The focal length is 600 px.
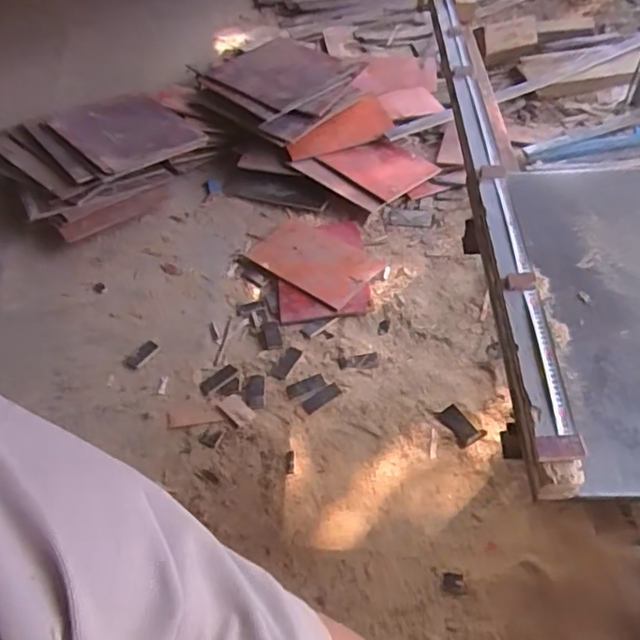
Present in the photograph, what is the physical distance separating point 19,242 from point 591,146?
218.5 centimetres

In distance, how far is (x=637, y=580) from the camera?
4.253 ft

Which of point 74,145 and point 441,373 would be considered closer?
point 441,373

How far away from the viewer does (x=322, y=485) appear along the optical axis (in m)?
1.649

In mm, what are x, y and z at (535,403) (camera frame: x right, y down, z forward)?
(301, 116, 845)

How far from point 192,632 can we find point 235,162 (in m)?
2.259

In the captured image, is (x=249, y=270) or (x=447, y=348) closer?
(x=447, y=348)

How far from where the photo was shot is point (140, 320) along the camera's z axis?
2008mm

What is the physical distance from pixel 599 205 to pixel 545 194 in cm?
10.2

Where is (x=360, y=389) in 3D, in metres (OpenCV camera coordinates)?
(0.124, 0.212, 1.834)

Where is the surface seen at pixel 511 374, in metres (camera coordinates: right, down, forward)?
(0.289, 0.083, 0.912)

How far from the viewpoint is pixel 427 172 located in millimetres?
2370

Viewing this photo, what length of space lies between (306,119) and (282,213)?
390 millimetres

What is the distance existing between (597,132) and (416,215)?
0.870 m

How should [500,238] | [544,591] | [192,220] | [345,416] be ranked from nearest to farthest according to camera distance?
1. [500,238]
2. [544,591]
3. [345,416]
4. [192,220]

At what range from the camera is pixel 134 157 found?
2128 mm

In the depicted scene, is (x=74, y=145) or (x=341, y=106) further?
(x=341, y=106)

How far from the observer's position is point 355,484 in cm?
164.5

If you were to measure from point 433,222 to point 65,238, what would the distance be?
132.4 cm

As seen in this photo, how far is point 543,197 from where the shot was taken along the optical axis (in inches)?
46.96

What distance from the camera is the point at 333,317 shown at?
1981 millimetres

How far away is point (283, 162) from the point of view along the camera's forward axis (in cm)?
232.8

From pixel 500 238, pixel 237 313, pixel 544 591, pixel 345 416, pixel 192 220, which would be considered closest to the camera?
pixel 500 238
